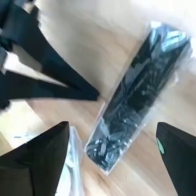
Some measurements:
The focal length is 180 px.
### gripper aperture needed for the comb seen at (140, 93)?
About 3.1 centimeters.

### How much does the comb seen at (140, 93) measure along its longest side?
My estimate is 13.1 centimeters.

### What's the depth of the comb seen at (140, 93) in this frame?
The camera is 13.4 centimeters from the comb seen at (140, 93).

